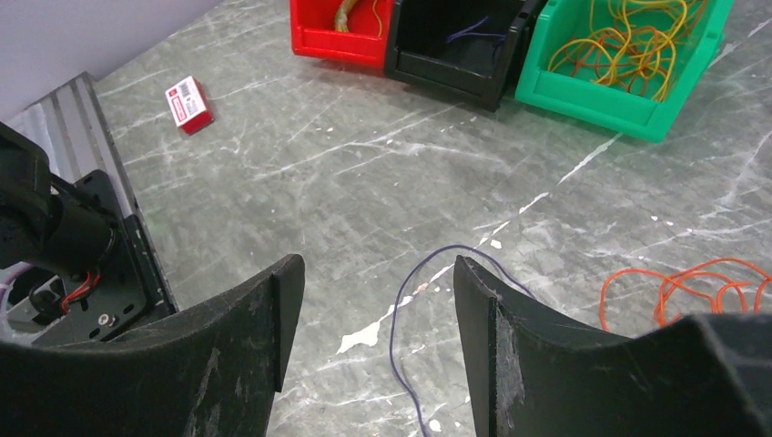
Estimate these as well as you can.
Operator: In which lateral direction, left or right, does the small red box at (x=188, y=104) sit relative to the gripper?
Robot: left
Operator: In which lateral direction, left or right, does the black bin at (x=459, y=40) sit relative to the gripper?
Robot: right
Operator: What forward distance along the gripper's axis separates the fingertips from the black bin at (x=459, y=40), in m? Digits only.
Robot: 0.336
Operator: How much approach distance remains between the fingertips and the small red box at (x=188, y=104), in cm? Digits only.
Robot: 30.3
